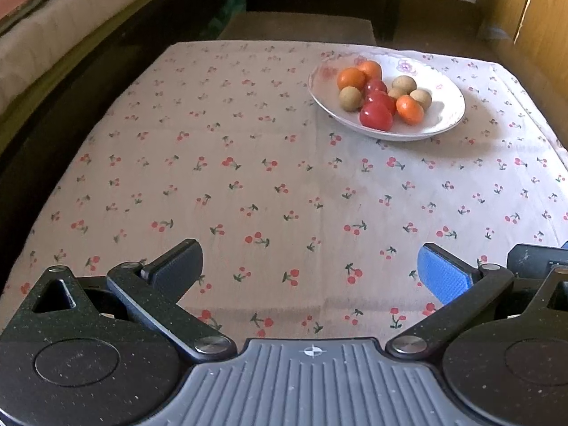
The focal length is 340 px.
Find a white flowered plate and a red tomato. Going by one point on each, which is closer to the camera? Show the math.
White flowered plate: at (446, 111), depth ≈ 37.6 cm
Red tomato: at (374, 115), depth ≈ 33.9 cm
Comparison: 33.9 < 37.6
Answer: red tomato
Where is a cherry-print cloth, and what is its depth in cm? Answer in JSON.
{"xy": [309, 218], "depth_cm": 28.0}
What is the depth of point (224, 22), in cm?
96.9
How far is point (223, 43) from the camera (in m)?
0.515
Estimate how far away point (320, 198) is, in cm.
29.6
